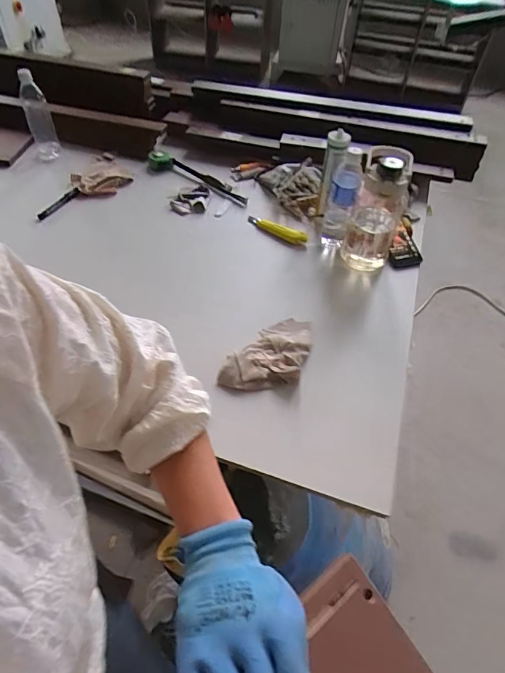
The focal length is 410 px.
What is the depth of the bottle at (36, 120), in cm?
116.3
